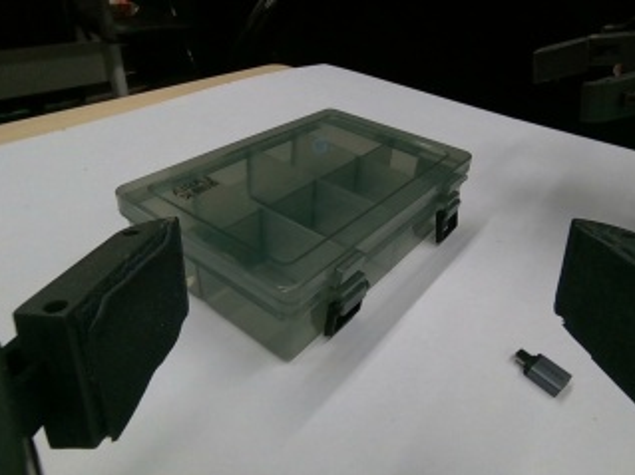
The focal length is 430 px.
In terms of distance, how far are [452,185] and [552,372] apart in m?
0.132

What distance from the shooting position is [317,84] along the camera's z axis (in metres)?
0.579

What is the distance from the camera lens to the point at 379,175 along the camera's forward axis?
30.6cm

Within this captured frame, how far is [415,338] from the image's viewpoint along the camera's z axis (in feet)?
0.754

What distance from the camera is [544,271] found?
284 mm

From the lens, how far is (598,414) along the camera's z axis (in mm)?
196

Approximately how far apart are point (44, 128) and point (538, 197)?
48.8 centimetres

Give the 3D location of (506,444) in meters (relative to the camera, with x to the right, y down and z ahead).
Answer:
(0.083, 0.091, 0.184)

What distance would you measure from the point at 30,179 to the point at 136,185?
14.0 cm

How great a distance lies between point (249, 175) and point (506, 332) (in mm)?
202

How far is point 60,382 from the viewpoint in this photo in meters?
0.066

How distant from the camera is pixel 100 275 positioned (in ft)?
0.237

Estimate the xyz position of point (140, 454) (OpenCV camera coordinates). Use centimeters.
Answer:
(-7.0, 8.6, 17.5)

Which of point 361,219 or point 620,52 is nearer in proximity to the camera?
point 361,219

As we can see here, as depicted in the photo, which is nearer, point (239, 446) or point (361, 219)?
point (239, 446)

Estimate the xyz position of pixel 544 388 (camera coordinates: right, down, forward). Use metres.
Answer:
(0.112, 0.075, 0.206)

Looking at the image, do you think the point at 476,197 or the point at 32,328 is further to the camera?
the point at 476,197

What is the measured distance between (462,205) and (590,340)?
275 mm

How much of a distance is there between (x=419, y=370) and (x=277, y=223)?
109 mm

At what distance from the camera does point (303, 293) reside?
0.624 ft

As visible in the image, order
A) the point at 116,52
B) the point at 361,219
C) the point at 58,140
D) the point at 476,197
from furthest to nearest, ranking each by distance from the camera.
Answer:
the point at 116,52
the point at 58,140
the point at 476,197
the point at 361,219

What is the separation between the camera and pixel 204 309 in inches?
9.45

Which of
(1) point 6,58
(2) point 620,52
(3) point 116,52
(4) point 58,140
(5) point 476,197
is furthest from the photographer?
(3) point 116,52
